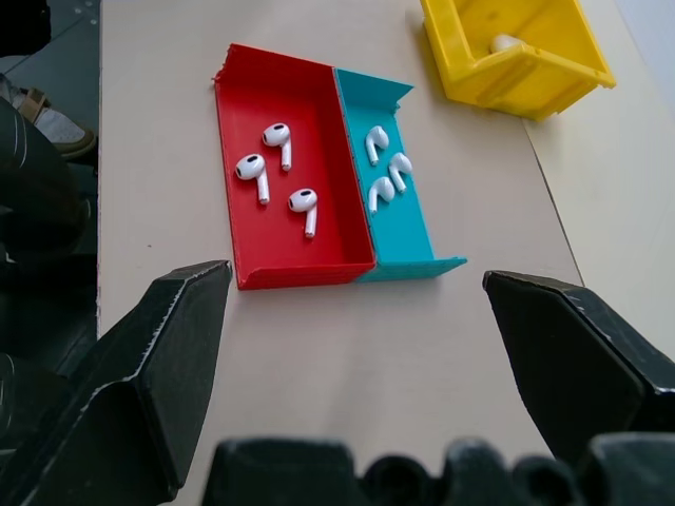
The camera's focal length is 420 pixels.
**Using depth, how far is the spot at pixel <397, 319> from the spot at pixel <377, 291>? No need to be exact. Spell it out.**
two centimetres

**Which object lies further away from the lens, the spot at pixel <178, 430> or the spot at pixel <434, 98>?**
the spot at pixel <434, 98>

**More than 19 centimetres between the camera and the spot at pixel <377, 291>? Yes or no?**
yes

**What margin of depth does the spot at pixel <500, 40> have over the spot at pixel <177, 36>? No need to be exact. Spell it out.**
seventeen centimetres

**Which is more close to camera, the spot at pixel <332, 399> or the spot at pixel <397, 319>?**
the spot at pixel <332, 399>

